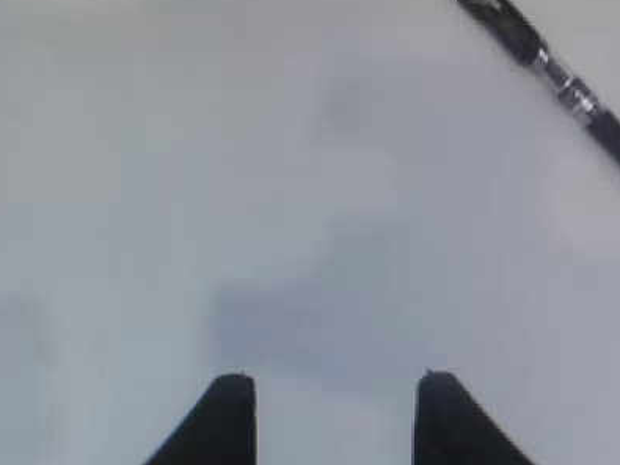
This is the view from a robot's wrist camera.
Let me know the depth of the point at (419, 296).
It's roughly 28.9 cm from the lens.
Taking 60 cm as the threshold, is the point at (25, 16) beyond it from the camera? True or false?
false
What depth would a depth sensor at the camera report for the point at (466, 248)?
The camera is 29.8 cm from the point at (466, 248).
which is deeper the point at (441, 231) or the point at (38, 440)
Farther: the point at (441, 231)
